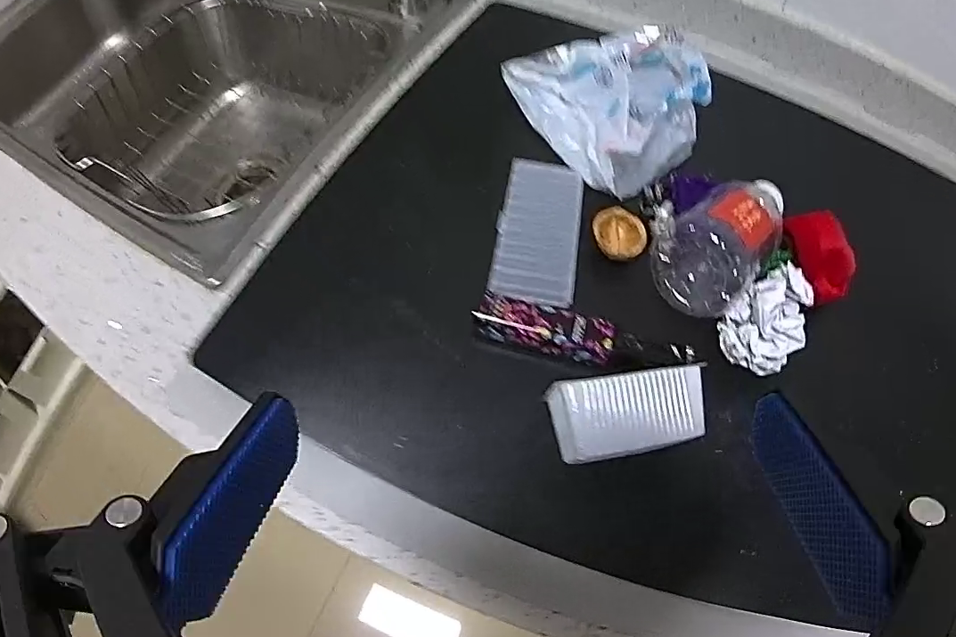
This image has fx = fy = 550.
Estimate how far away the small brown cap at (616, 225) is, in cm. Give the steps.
Actual size ≈ 3.9 cm
Opposite edges: (607, 207), (633, 258)
Apparent size = √((633 - 607)² + (258 - 207)²) = 57 px
Distance = focal length · actual size / apparent size = 550 · 3.9 / 57 = 37.6 cm
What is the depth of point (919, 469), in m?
0.27
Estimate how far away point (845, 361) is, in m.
0.32
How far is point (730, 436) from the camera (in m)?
0.29
